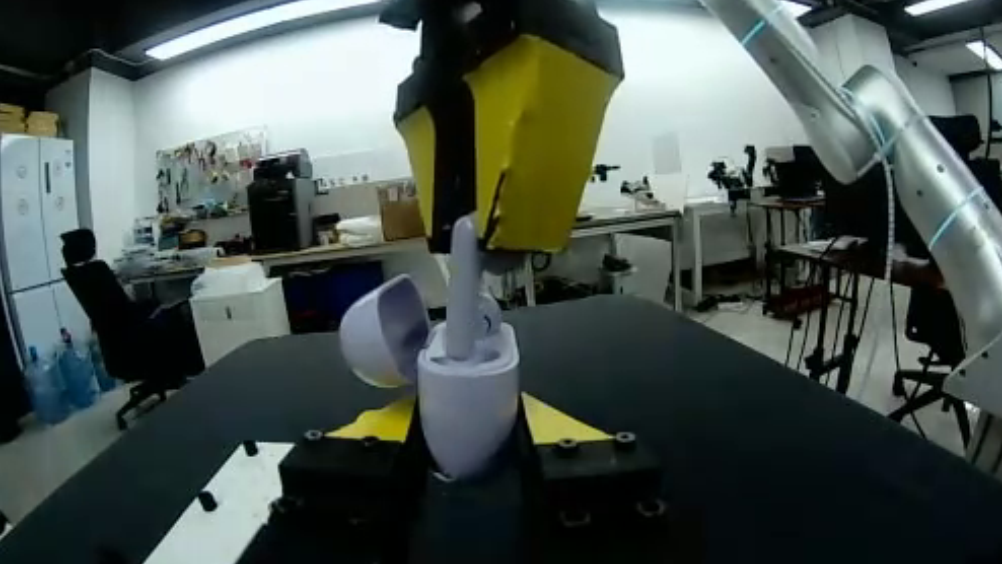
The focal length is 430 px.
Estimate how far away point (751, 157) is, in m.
2.676
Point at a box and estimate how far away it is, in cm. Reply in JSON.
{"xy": [398, 203], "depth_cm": 244.7}
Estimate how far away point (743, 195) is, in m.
2.549
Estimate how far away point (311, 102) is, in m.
3.015
